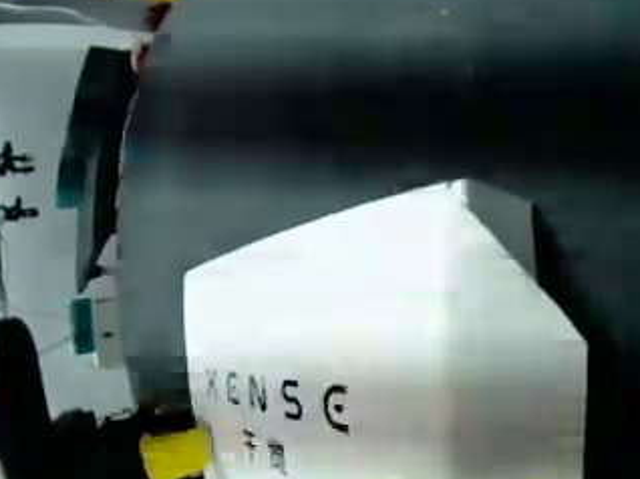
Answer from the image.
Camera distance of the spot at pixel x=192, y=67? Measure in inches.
about 17.5 inches
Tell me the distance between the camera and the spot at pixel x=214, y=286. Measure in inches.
about 8.0 inches
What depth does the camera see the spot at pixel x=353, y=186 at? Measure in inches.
about 7.7 inches
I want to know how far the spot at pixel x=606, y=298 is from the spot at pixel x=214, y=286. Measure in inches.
about 6.7 inches
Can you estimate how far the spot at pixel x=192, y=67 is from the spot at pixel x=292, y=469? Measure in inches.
about 17.2 inches
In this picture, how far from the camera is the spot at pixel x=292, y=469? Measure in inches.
about 5.5 inches
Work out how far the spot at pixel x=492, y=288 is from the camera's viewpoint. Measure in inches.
about 3.6 inches
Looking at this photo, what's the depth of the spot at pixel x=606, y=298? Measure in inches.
about 4.0 inches
